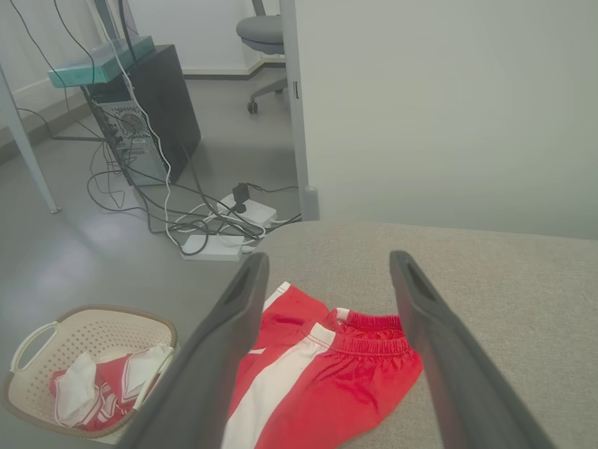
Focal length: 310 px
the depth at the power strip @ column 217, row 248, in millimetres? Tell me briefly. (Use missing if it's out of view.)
The depth is 1053 mm.
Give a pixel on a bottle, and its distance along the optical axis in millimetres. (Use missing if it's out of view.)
missing
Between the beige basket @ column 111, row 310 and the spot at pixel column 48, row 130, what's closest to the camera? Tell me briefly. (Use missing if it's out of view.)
Going with the beige basket @ column 111, row 310.
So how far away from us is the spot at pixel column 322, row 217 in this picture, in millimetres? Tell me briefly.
Depth: 895 mm.
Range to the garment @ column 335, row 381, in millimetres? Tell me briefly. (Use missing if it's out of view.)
Looks like 270 mm.
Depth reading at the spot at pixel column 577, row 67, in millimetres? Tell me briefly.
That's 500 mm.
